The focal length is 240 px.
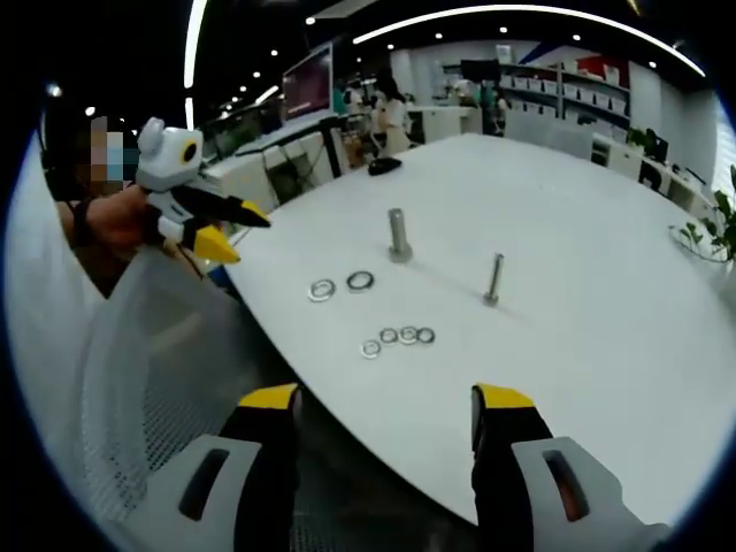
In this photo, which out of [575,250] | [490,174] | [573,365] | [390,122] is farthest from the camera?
[390,122]

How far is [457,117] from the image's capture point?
2.588 meters

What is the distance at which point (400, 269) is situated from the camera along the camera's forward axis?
0.303 m

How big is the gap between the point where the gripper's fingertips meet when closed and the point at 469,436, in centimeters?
8.9

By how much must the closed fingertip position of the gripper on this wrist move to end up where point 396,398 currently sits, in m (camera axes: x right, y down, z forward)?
(0.012, 0.034, 0.059)

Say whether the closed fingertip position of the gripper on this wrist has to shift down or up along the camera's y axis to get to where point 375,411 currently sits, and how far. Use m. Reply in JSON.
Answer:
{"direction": "down", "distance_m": 0.043}

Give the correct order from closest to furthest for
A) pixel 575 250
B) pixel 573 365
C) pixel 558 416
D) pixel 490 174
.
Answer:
pixel 558 416, pixel 573 365, pixel 575 250, pixel 490 174

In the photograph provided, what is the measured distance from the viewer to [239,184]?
5.989ft

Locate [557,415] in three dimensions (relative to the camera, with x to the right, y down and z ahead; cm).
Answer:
(14.8, 11.0, 13.6)

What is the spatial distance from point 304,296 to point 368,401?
16.1cm

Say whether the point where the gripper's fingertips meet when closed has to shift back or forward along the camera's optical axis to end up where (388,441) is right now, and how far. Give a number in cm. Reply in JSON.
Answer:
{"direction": "forward", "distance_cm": 3.3}

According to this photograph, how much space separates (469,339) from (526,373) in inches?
2.50

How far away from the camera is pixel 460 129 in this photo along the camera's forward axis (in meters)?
2.709

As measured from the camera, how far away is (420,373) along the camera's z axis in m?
0.198

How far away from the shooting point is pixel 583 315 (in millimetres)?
195

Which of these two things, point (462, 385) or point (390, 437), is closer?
point (390, 437)

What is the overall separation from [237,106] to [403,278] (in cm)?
527.1

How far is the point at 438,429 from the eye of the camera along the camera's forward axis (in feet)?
0.518

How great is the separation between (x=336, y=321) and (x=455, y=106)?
4.089 m

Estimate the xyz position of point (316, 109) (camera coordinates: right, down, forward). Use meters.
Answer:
(-0.189, -0.547, 0.620)

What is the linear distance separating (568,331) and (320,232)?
1.290 ft

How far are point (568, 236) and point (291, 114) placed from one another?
95.8cm

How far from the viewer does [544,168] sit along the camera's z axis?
1.769 feet

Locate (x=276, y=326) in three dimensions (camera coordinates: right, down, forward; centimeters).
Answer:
(-11.7, 5.2, 26.7)

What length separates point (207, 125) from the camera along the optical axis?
10.360 feet

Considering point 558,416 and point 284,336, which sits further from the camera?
point 284,336

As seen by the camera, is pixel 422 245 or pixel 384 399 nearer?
pixel 384 399
